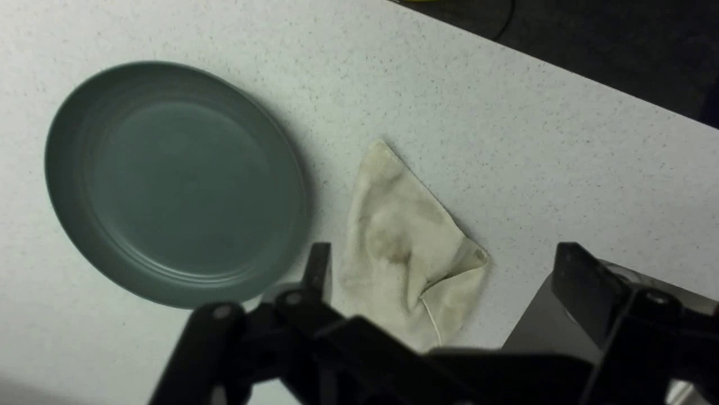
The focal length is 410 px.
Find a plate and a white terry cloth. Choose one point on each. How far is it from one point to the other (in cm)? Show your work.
Plate: pixel (173, 176), depth: about 41.5 cm
White terry cloth: pixel (413, 269), depth: about 40.5 cm
Difference across the image: about 25.7 cm
Depth difference = 41.5 - 40.5 = 1.0 cm
Straight-line distance = sqrt(difference across the image^2 + depth difference^2) = sqrt(25.7^2 + 1.0^2) = 25.7 cm
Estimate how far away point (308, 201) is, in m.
0.418
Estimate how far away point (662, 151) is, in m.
0.375
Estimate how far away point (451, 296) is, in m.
0.425
